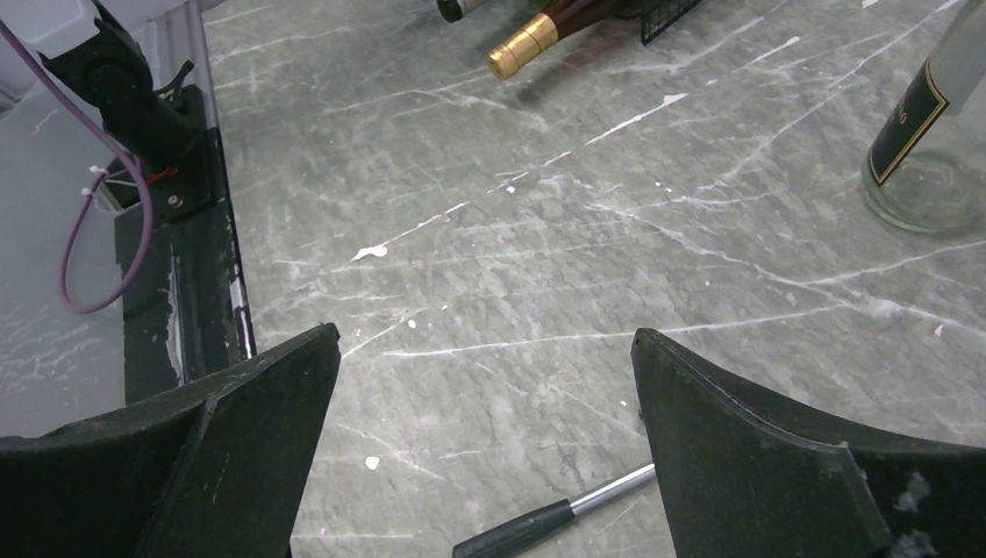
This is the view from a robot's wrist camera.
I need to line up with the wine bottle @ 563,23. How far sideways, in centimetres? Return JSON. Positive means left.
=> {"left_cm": -5.9}
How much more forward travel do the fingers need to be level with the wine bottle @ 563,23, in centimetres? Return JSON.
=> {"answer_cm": 37.8}
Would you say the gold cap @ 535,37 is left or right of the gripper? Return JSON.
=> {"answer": "right"}
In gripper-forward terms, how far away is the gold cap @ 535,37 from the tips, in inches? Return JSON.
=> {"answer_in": 14.4}
